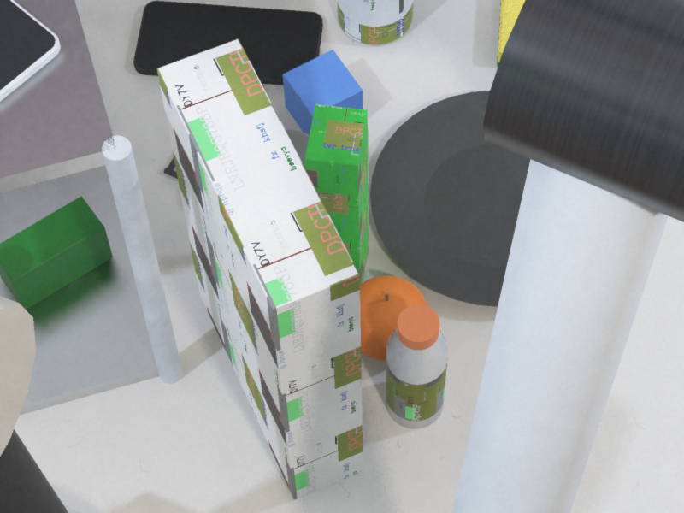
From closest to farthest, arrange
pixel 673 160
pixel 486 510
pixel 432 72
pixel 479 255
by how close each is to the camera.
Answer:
pixel 673 160
pixel 486 510
pixel 479 255
pixel 432 72

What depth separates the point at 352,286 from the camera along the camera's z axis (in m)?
1.05

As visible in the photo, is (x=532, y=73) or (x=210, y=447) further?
(x=210, y=447)

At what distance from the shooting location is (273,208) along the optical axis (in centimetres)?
106.0

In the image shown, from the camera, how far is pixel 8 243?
1336 millimetres

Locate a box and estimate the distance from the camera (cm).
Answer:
(342, 173), 121.8 cm

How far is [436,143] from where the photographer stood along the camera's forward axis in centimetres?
144.1

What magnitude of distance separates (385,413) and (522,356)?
23.56 inches

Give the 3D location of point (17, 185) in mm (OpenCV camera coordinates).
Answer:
(-201, -44, 1071)

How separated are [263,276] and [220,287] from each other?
203mm

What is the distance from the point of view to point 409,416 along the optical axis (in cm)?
130.6

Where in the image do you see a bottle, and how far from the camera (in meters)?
[415, 368], 1.238 meters

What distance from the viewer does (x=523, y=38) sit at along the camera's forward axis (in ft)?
2.00

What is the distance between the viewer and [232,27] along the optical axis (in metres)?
1.50

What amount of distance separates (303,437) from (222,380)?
15.9 cm

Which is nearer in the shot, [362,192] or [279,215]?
[279,215]

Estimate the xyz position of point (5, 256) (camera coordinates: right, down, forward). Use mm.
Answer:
(-259, 0, 1330)

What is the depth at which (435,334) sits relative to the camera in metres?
1.21

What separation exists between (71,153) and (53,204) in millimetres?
352
